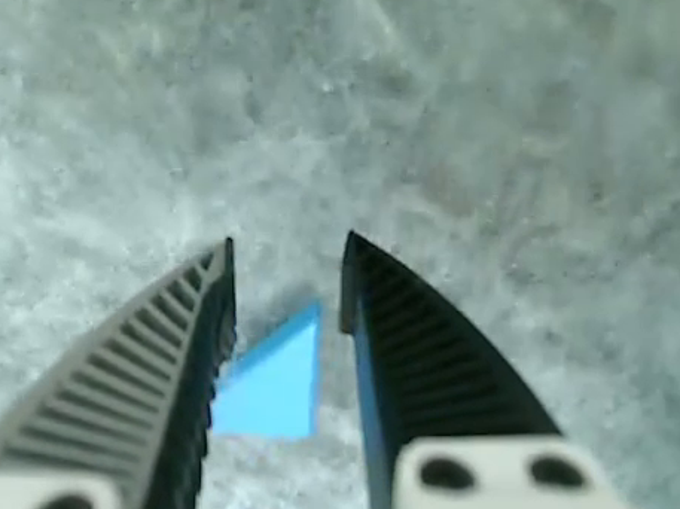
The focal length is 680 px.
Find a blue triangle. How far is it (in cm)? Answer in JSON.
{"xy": [267, 398], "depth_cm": 15.0}
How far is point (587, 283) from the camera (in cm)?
14.3
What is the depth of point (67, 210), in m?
0.14
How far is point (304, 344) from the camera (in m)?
0.14
